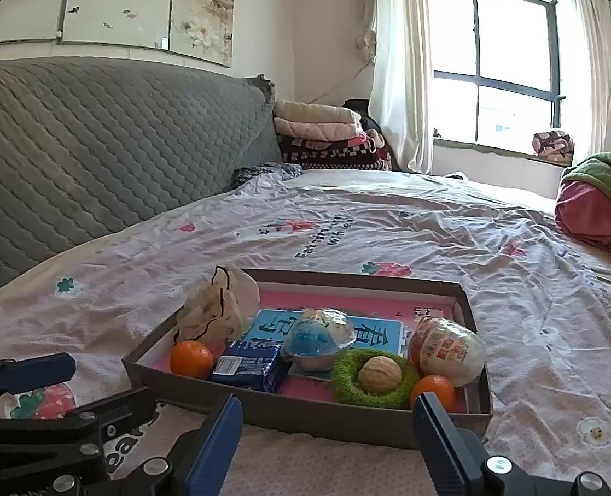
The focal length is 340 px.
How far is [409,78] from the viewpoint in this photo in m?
2.355

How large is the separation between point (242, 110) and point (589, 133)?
8.647 ft

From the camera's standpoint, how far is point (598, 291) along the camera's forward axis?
1.239ft

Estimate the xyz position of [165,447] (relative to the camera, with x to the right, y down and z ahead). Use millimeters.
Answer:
(-107, 139, 199)

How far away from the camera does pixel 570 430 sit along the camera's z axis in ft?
0.574

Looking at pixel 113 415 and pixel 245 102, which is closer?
pixel 113 415

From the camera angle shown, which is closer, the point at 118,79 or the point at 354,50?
the point at 118,79

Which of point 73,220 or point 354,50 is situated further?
point 354,50

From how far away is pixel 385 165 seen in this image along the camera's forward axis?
2.135 meters

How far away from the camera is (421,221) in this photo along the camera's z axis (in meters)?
0.718

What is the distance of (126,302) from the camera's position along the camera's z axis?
41.3cm

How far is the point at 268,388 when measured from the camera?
23.6 centimetres

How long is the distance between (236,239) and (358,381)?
45.8cm

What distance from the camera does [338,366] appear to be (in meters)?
0.246

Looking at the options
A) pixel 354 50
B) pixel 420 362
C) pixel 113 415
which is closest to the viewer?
pixel 113 415

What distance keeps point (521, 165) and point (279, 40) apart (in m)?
2.263

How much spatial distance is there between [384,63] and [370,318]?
2.640 metres

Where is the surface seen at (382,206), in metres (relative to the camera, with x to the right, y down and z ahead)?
(0.196, -0.113, 0.859)

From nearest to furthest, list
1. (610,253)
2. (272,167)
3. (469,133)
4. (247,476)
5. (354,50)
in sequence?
(247,476)
(610,253)
(272,167)
(354,50)
(469,133)

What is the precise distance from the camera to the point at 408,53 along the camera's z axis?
2295mm

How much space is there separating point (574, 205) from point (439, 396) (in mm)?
857

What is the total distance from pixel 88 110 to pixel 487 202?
1.319 metres

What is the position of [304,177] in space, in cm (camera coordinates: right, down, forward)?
(-0.8, -33.9, 159.3)
